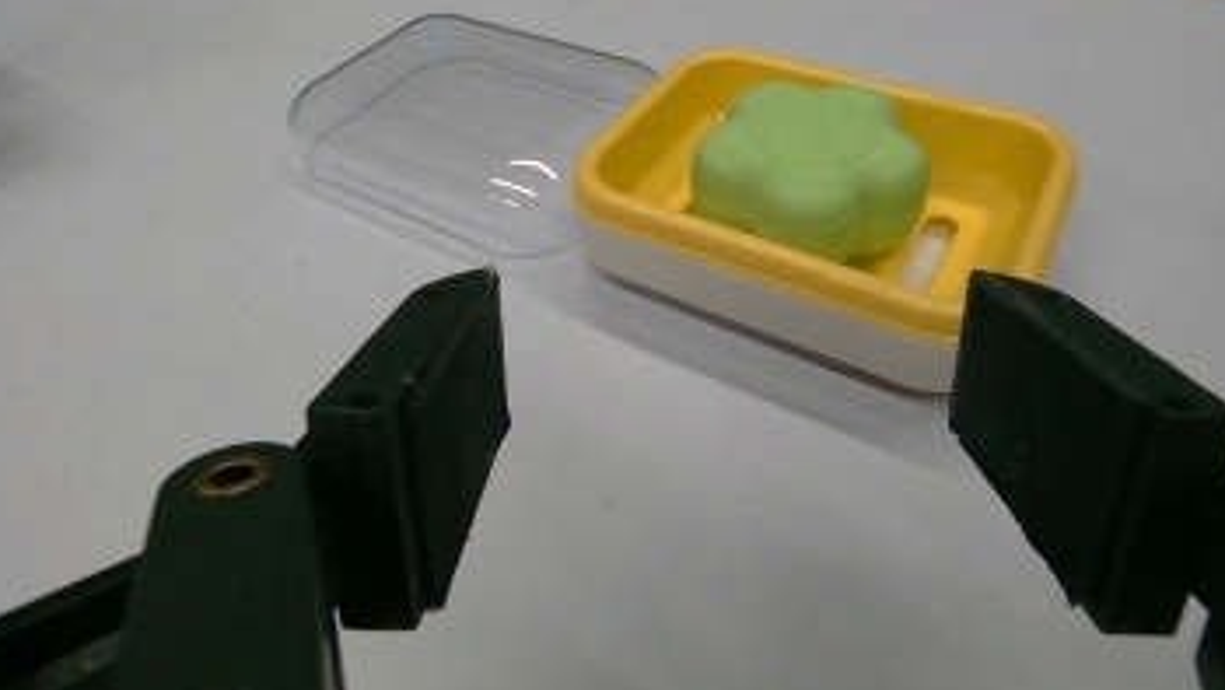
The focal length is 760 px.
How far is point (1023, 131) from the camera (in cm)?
22.2
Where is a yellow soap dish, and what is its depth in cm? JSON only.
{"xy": [869, 313], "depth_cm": 18.3}
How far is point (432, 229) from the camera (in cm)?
26.2
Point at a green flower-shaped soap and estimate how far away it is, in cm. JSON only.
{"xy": [810, 166], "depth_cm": 19.7}
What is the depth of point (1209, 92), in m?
0.289
